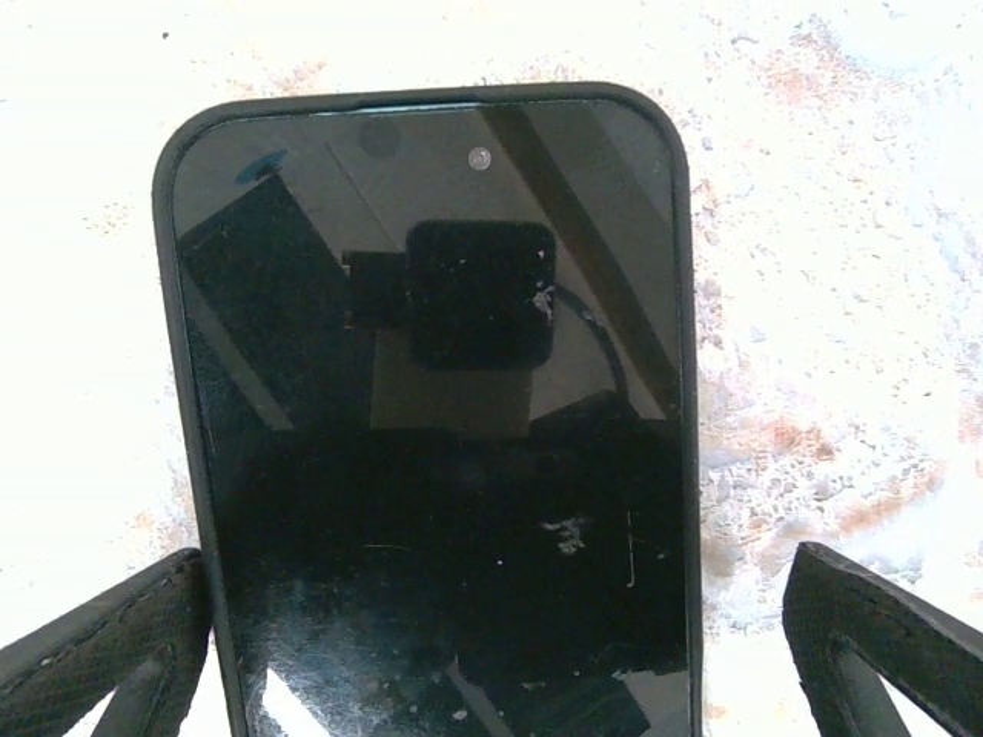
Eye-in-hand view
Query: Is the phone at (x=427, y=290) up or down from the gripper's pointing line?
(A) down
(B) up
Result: B
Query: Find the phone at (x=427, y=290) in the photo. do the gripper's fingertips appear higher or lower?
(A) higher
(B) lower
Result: B
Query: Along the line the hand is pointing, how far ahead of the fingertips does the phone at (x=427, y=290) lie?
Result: 11 mm
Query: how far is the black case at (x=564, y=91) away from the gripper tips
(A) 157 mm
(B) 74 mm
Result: B
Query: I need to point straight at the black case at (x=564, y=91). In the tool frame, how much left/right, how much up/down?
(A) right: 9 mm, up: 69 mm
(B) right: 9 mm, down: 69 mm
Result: A
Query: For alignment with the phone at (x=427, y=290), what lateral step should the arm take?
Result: Left: 10 mm
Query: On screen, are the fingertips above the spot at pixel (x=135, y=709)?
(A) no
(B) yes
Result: B
